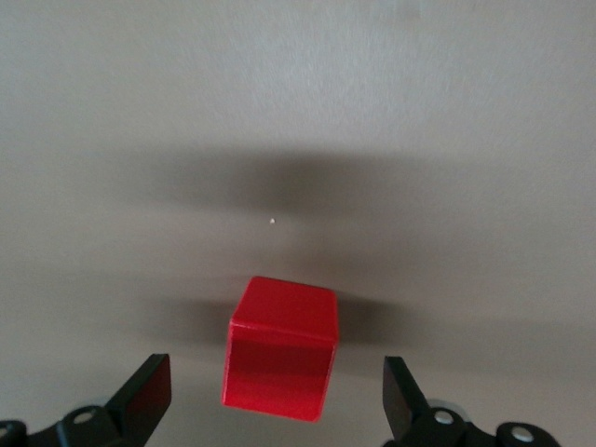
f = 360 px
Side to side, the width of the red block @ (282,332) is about 5 centimetres.
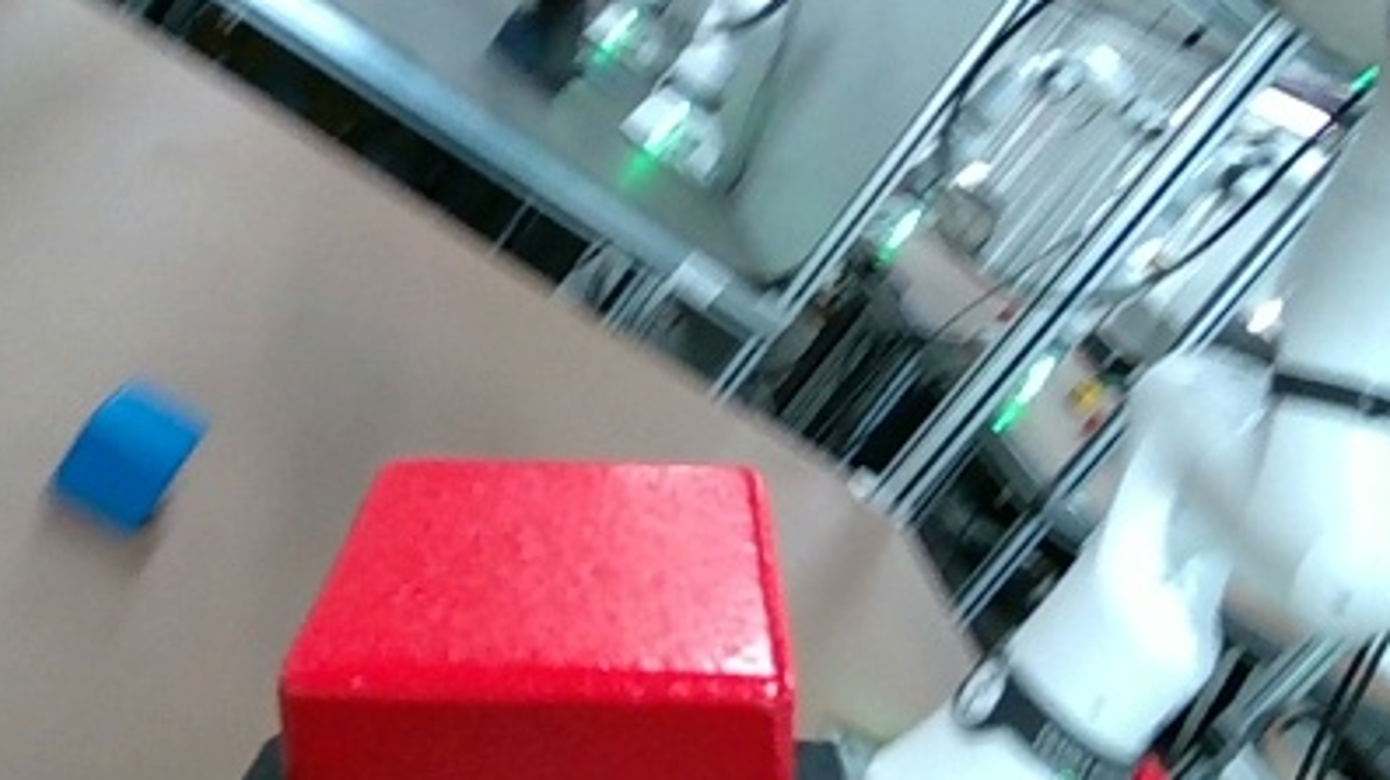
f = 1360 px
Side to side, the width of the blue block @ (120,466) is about 5 centimetres.
